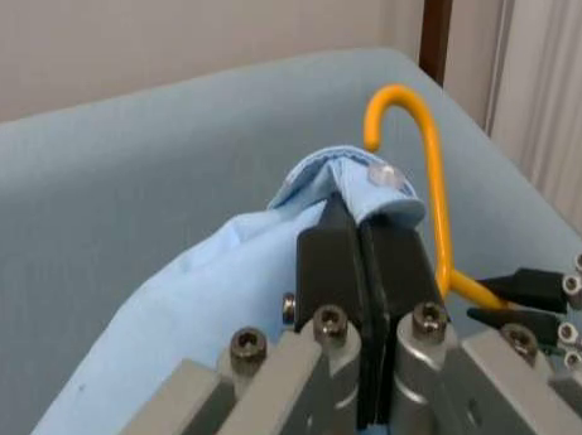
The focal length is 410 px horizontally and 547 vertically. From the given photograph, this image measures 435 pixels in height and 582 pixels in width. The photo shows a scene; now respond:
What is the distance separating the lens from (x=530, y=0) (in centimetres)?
95.5

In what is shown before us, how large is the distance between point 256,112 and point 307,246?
0.48m

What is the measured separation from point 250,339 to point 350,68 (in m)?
0.63

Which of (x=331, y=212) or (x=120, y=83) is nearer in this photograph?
(x=331, y=212)

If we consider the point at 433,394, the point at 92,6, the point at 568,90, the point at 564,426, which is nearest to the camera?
the point at 564,426

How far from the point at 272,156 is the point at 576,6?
75.6 cm

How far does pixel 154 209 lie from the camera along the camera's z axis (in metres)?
0.52

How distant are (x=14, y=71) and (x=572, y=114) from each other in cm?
107.7

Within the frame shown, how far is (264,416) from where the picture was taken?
66mm

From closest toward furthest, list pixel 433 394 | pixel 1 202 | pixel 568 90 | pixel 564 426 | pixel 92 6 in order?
pixel 564 426, pixel 433 394, pixel 1 202, pixel 92 6, pixel 568 90

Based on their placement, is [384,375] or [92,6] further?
[92,6]

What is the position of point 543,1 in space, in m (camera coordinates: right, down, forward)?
(0.601, -0.385, 0.941)

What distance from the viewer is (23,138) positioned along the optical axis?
47.4cm

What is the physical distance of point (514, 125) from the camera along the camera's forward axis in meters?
1.06

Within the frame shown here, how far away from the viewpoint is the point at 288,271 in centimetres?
13.4

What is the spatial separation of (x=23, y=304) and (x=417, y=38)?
2.715ft

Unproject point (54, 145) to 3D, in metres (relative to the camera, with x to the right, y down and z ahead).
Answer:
(-0.268, -0.061, 0.476)

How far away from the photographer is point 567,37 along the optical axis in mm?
885

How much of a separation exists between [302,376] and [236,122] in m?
0.51

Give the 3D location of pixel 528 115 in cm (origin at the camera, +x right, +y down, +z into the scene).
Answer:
(62.0, -20.0, 103.6)

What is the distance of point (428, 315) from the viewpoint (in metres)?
0.09

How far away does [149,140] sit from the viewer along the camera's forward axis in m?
0.51

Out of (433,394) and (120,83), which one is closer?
(433,394)
